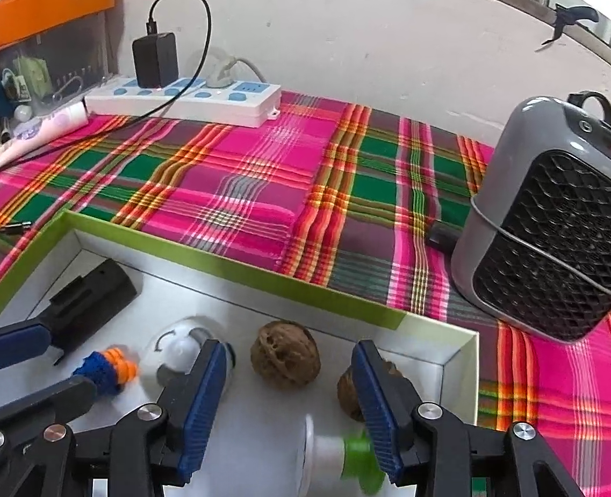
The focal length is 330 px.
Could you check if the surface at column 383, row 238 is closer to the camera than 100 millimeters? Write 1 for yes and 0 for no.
0

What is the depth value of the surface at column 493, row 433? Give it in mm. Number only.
69

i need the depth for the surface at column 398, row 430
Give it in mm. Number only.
70

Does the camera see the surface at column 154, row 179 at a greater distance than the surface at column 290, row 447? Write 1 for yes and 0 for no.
1

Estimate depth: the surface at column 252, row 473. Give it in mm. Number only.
114

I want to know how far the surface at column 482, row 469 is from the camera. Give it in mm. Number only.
62

